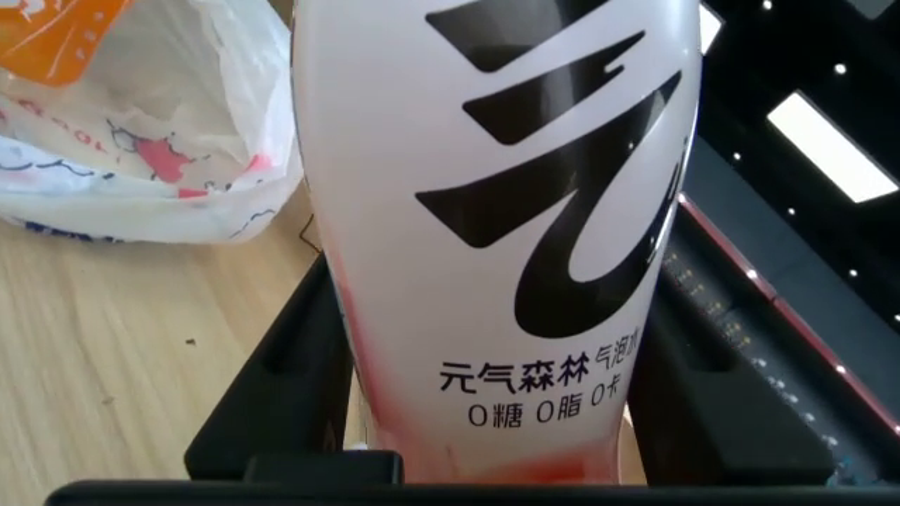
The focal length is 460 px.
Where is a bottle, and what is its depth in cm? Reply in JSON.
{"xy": [498, 111], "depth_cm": 5.6}
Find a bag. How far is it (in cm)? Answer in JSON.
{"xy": [151, 155], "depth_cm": 33.5}
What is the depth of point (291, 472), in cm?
6.0
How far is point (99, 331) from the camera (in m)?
0.212
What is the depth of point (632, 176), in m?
0.064
